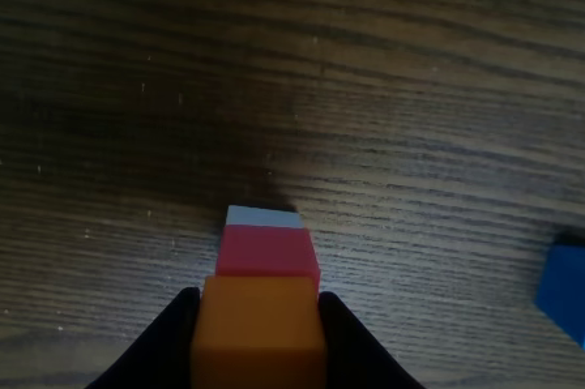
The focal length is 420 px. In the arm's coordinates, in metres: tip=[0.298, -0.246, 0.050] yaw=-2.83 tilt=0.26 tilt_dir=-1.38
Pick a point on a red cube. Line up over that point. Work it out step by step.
Red cube: at (268, 249)
Going straight down, the gripper lands at: (255, 315)
Error right in the picture ≈ 0.004 m
Error up in the picture ≈ 0.008 m
Picture right, in the arm's axes = (cos(yaw), sin(yaw)) = (cos(-2.83), sin(-2.83)) = (-0.952, -0.307)
Picture up, in the arm's axes = (-sin(yaw), cos(yaw)) = (0.307, -0.952)
Move = error right * picture right + error up * picture up = 0.004 * (-0.952, -0.307) + 0.008 * (0.307, -0.952) = (-0.001, -0.009) m
New position = tip + move = (0.298, -0.246) + (-0.001, -0.009) = (0.297, -0.255) m
Distance to move = sqrt((-0.001)^2 + (-0.009)^2) = 0.009 m
Lined up before the move (within 0.02 m)? 0.009 < 0.02, so yes
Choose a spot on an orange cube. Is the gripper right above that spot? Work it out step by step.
Orange cube: at (259, 341)
Going straight down, the gripper lands at: (255, 315)
Error right in the picture ≈ 0.001 m
Error up in the picture ≈ 0.005 m (measured in the arm's xy plane; from this camera angle, the point appears below the landing spot)
Picture right, in the arm's axes = (cos(yaw), sin(yaw)) = (cos(-2.83), sin(-2.83)) = (-0.952, -0.307)
Picture up, in the arm's axes = (-sin(yaw), cos(yaw)) = (0.307, -0.952)
Move = error right * picture right + error up * picture up = 0.001 * (-0.952, -0.307) + 0.005 * (0.307, -0.952) = (0.001, -0.005) m
New position = tip + move = (0.298, -0.246) + (0.001, -0.005) = (0.299, -0.251) m
Distance to move = sqrt(0.001^2 + (-0.005)^2) = 0.005 m
Lined up (within 0.02 m)? 0.005 < 0.02, so yes
